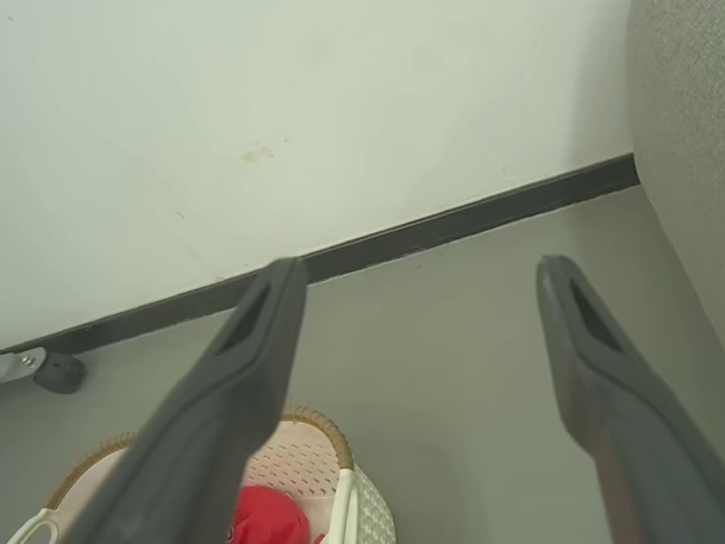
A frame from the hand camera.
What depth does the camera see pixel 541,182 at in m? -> 0.628
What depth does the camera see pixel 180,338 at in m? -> 0.815
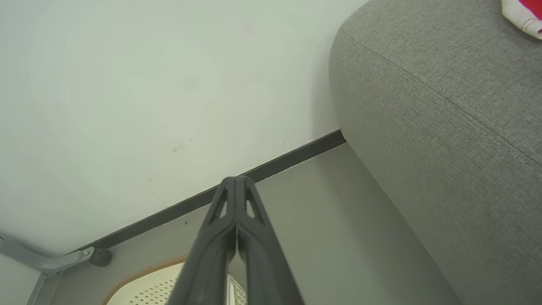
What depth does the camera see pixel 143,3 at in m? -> 0.431
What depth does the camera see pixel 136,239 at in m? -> 0.747
